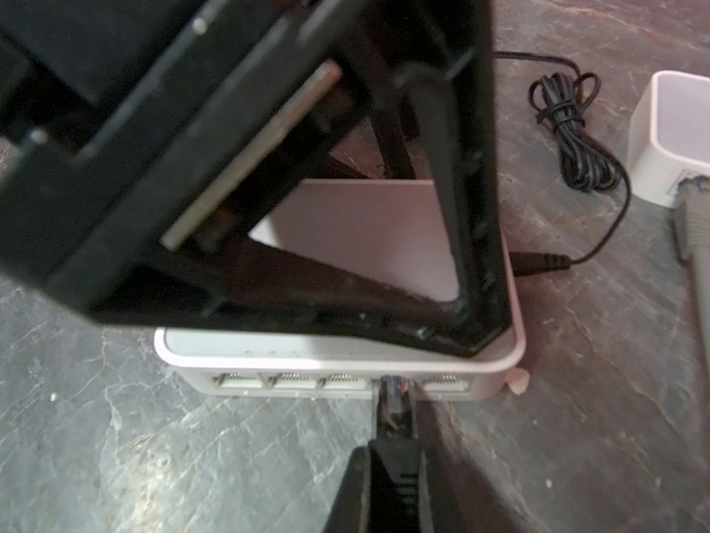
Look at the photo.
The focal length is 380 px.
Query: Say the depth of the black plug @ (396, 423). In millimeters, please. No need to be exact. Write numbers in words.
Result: ninety-seven millimetres
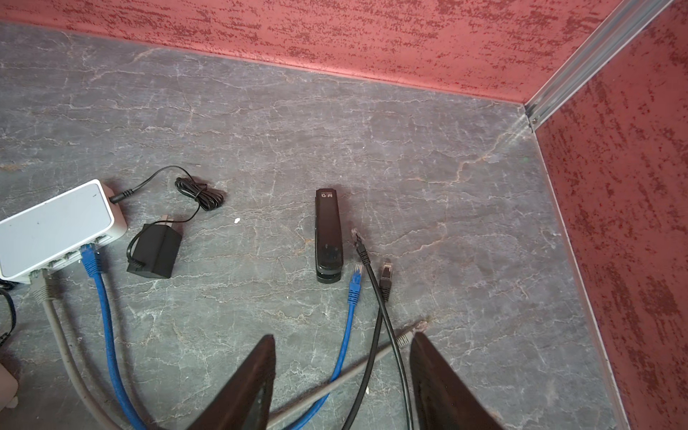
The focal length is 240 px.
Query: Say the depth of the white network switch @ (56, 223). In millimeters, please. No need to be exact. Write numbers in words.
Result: two hundred sixty-two millimetres
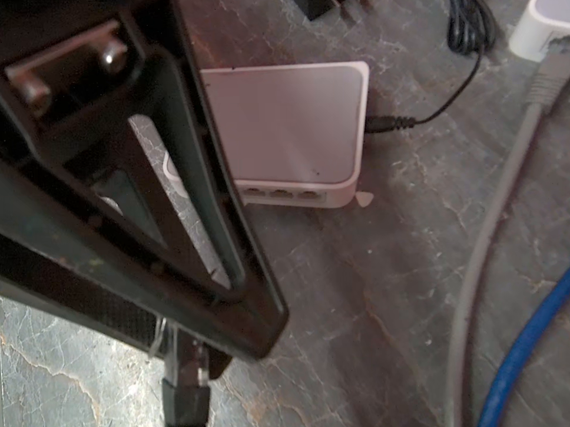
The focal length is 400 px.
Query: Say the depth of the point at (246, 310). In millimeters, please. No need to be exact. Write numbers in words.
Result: ninety millimetres
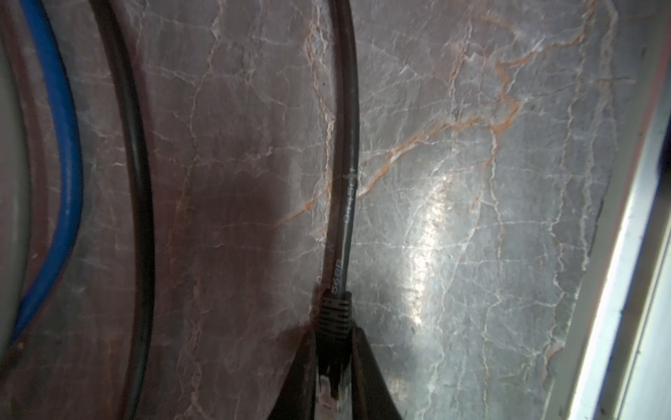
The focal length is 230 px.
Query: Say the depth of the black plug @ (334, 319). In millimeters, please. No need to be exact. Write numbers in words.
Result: ninety-two millimetres
